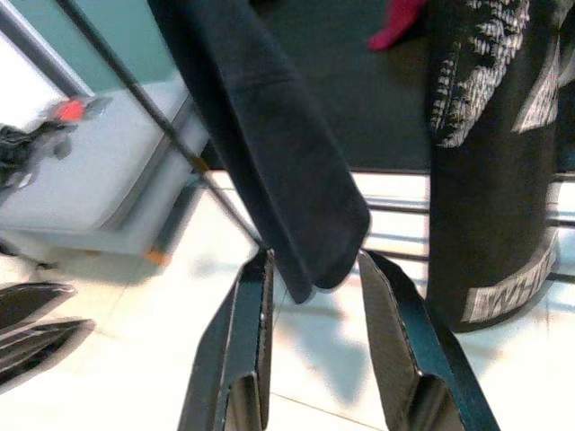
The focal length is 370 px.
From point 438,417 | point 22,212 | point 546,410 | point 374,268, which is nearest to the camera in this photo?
point 438,417

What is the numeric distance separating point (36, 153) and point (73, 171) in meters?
0.337

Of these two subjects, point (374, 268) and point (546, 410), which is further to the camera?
point (546, 410)

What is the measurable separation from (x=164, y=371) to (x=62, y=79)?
107.6cm

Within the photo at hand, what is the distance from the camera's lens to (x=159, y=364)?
930 mm

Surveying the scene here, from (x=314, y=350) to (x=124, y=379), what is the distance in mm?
498

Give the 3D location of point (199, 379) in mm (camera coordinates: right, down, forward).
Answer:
(-16, 31, 67)

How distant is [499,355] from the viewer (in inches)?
26.97

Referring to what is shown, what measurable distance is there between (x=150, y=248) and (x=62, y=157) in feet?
1.124

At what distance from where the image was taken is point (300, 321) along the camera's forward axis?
875mm

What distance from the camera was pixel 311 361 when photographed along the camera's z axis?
81.7cm

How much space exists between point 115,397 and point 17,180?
2.326ft

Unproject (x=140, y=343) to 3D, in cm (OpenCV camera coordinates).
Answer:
(-39.2, 35.5, 98.5)

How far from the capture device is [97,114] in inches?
42.69

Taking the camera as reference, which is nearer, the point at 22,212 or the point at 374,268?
the point at 374,268

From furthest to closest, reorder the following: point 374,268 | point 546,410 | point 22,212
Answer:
point 22,212 > point 546,410 > point 374,268

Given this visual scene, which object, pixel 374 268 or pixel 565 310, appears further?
pixel 565 310

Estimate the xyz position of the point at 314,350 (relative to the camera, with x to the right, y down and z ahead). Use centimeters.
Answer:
(6.5, 31.5, 82.7)

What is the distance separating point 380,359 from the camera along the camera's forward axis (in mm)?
87

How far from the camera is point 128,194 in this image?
0.897 meters

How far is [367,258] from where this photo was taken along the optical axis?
10.2cm

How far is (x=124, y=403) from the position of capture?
88.9 centimetres

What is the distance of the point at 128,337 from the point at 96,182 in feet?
1.430
